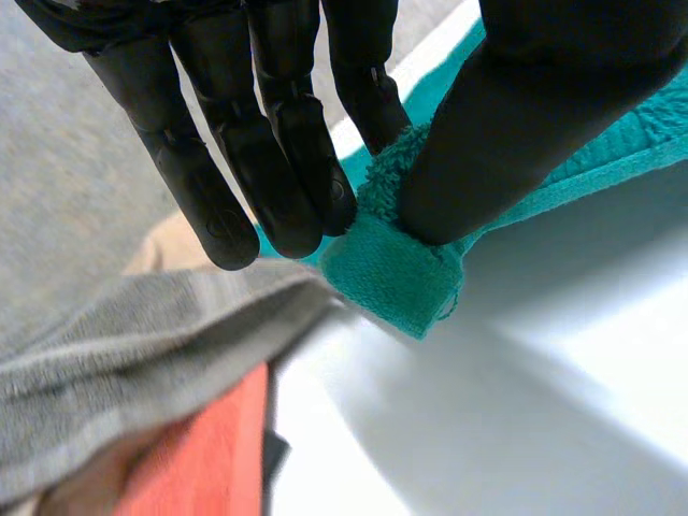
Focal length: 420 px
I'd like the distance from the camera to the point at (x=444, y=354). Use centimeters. About 21.1 cm.
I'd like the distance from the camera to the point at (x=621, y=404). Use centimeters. About 15.2 cm.
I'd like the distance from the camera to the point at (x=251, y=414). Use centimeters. About 23.2 cm.
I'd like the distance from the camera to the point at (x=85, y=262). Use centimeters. About 57.7 cm.
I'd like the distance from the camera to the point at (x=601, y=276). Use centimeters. About 18.8 cm.
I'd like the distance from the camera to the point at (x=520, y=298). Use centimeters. About 20.6 cm.
